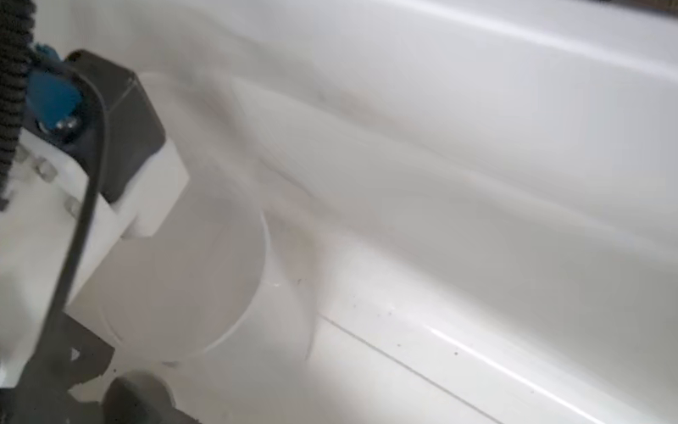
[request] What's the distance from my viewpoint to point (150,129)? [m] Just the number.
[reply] 0.170
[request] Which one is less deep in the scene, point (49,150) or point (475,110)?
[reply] point (49,150)
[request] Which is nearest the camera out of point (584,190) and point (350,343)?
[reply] point (584,190)
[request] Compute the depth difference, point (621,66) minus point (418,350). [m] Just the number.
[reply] -0.142
